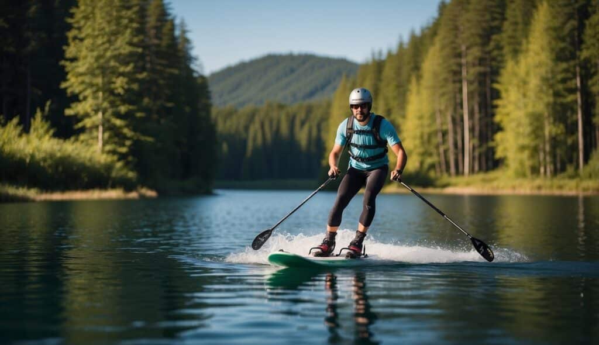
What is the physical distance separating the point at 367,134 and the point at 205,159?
218ft

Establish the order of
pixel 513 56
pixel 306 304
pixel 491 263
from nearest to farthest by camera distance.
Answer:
1. pixel 306 304
2. pixel 491 263
3. pixel 513 56

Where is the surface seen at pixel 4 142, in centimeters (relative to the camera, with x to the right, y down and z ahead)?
(-1443, -145, 3859)

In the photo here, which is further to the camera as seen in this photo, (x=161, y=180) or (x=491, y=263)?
(x=161, y=180)

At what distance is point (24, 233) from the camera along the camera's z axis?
1912 centimetres

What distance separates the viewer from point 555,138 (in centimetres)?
6047

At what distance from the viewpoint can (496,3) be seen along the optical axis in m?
78.3

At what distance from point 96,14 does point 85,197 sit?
19.6 metres

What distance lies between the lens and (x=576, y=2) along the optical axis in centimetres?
6106

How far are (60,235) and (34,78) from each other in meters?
45.3

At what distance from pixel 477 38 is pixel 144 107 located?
111 ft

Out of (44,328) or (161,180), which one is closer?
(44,328)

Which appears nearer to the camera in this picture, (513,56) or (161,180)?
(161,180)

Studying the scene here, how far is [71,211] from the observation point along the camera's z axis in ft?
99.6

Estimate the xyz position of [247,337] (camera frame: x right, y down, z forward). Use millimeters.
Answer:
(-453, 1441, 6895)

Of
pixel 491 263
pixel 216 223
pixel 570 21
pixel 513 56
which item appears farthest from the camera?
pixel 513 56

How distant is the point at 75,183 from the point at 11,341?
40.8m

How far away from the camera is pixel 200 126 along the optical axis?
7844cm

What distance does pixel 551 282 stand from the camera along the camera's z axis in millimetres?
10828

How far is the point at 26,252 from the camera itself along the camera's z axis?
47.9 ft

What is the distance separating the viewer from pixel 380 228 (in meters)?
24.2

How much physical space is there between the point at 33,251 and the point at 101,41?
143ft

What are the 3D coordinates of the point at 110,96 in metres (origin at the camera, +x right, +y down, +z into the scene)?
(-13.53, -5.48, 56.53)
